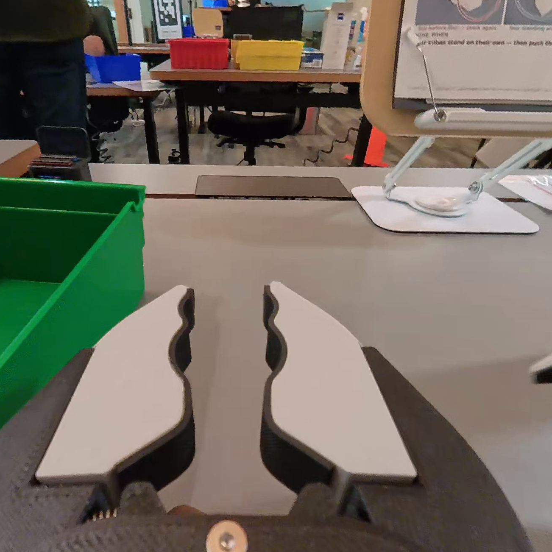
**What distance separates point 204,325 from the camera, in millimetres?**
Around 296 millimetres.

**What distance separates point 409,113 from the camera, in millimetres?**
Around 417 millimetres.

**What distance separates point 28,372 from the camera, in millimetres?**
Around 137 millimetres.

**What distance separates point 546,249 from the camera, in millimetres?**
Around 483 millimetres.

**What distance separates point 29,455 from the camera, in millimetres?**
Around 57 millimetres.

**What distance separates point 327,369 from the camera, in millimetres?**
Around 86 millimetres.

